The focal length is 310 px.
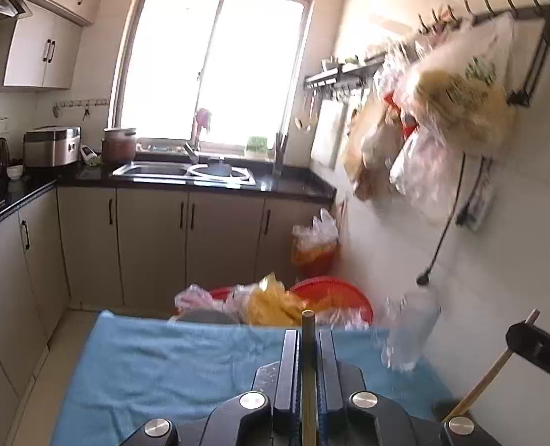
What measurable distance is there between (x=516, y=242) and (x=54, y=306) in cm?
188.8

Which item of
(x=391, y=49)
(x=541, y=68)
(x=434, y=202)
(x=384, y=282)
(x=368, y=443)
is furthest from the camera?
(x=384, y=282)

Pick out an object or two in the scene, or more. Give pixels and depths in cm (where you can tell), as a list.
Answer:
- rice cooker [53, 146]: 118.8 cm
- black countertop [210, 183]: 144.4 cm
- blue cloth [160, 367]: 46.7 cm
- window [220, 50]
- steel sink [183, 171]: 162.2 cm

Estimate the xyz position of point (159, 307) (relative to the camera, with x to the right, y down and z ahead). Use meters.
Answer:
(-0.653, 0.452, 1.597)

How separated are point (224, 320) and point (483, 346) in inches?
28.52

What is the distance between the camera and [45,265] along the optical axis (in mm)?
1196

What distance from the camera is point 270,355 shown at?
0.548 metres

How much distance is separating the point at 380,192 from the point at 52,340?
1734 millimetres

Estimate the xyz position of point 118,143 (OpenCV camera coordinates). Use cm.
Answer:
(-90.4, -47.6, 158.0)

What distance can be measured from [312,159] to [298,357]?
6.101 ft

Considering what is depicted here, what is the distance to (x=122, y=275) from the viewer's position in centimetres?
150.1

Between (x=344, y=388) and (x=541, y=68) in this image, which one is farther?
(x=541, y=68)

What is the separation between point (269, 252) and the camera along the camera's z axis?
157.7 cm

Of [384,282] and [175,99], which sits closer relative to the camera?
[384,282]

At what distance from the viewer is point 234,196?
145.5 cm

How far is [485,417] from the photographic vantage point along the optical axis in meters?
0.465

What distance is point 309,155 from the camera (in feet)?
6.331

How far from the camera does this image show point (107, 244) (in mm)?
1427
